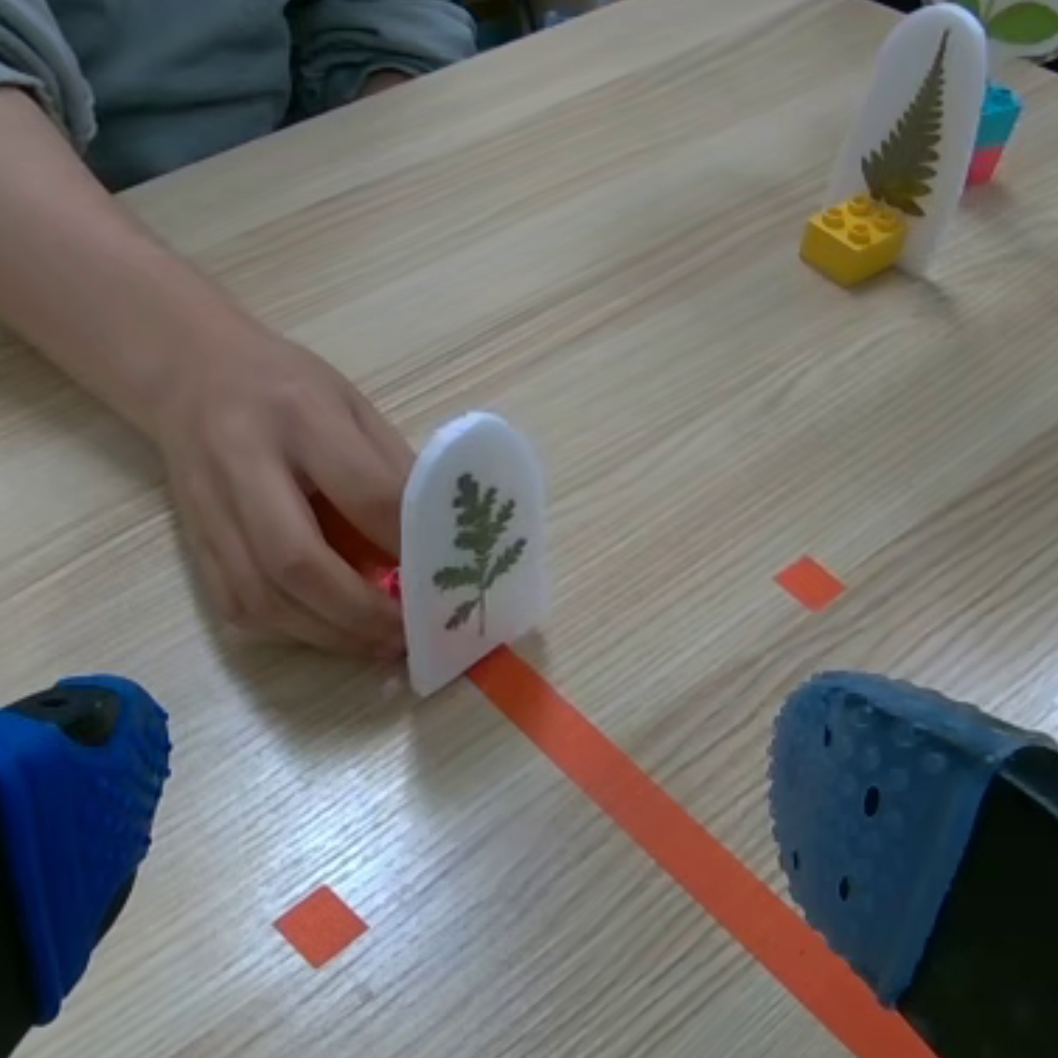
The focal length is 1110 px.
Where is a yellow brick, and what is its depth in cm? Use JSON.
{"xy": [851, 237], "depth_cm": 49.7}
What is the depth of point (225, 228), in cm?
54.6
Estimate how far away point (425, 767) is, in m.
0.355
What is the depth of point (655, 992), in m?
0.310
